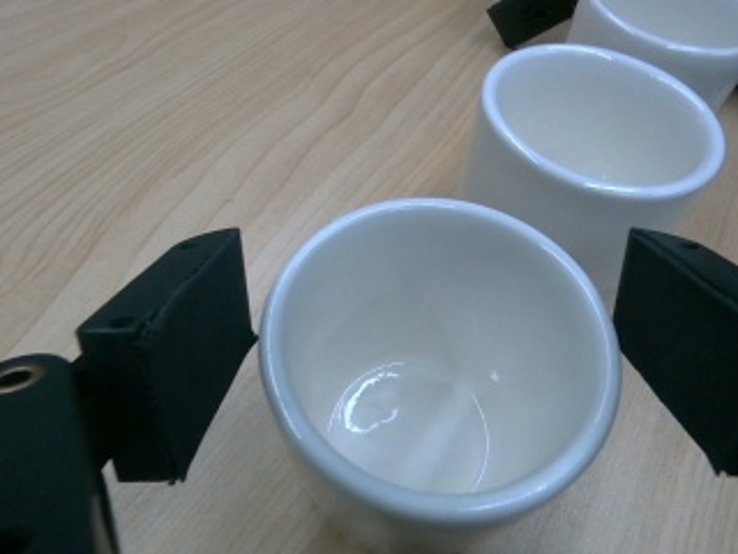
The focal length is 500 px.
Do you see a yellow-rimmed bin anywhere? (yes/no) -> No.
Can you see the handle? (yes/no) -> No.
